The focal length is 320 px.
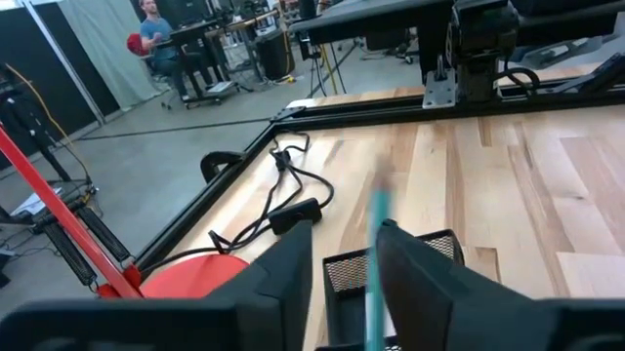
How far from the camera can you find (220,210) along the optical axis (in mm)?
464

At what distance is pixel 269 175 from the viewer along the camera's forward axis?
1.682 ft

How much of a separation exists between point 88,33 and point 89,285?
4.330 meters

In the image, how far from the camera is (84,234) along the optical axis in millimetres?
273

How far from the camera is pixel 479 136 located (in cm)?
45.5

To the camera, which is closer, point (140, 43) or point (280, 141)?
point (280, 141)

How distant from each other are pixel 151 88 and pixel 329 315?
14.866 feet

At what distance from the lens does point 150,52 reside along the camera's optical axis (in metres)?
3.489

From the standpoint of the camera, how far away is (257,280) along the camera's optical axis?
0.064 meters

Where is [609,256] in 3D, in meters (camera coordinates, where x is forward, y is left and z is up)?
(0.255, -0.241, -0.064)

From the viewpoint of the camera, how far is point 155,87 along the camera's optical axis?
4077 millimetres

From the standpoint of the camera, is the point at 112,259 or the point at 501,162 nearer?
the point at 112,259

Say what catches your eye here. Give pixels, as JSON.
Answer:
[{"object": "pale green pen", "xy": [376, 255]}]

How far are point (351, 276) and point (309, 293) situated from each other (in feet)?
0.621

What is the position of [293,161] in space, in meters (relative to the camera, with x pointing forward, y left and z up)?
(0.532, 0.037, 0.029)

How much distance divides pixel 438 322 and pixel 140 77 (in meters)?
4.654

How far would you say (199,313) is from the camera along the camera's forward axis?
1.36 inches
